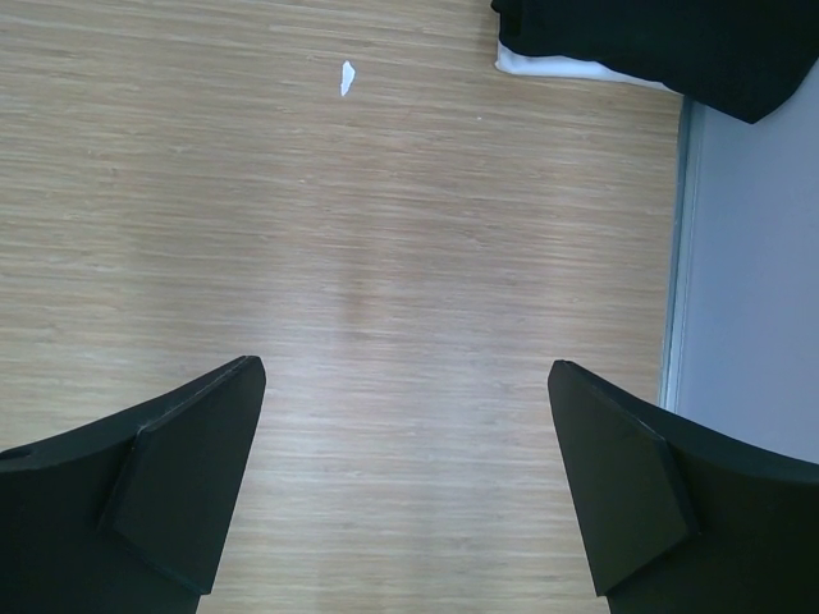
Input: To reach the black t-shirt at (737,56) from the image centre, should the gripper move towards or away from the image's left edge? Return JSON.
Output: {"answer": "away from"}
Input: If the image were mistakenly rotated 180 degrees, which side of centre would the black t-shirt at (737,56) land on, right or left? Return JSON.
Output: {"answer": "left"}
